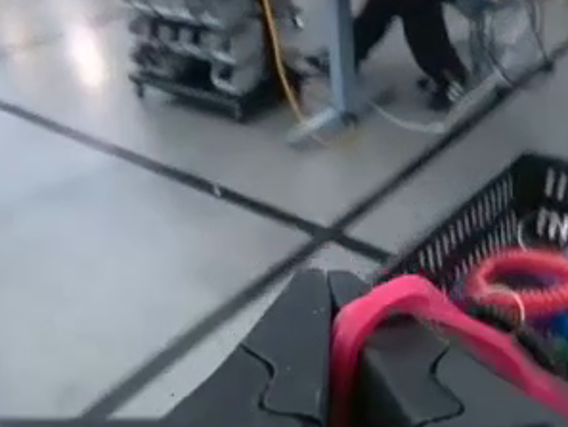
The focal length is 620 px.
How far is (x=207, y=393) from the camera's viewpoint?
0.213 ft

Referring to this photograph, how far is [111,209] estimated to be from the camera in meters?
2.457

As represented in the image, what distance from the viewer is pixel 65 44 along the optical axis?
14.985 feet

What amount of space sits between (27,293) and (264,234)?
0.823 m

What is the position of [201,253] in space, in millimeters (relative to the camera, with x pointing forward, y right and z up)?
(2139, -284, -137)

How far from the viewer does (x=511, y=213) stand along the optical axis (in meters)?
0.354

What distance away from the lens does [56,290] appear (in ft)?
6.739

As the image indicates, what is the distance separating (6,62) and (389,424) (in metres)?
4.848

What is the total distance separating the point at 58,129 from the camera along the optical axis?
3.212 metres

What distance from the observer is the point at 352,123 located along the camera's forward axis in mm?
2876

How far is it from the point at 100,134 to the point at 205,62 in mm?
646

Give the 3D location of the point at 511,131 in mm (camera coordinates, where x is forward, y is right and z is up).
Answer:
(2633, 964, 350)

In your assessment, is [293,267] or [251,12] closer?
[293,267]

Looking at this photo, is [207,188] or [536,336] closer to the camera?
[536,336]

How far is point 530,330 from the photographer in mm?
277

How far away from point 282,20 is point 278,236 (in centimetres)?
124.1

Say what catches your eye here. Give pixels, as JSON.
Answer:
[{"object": "red rubber band", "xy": [421, 311]}]

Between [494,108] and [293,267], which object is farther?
[494,108]
